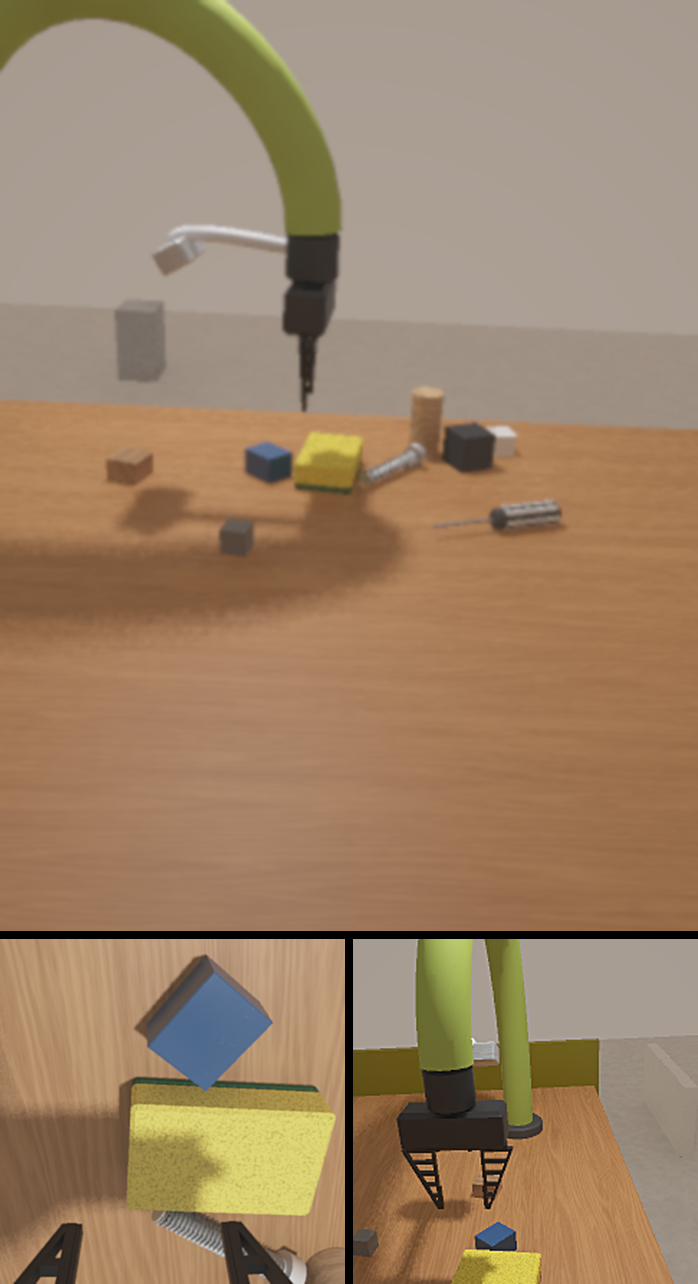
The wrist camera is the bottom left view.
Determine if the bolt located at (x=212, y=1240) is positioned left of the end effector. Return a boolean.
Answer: False
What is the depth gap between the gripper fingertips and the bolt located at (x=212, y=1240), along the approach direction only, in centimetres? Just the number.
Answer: 8
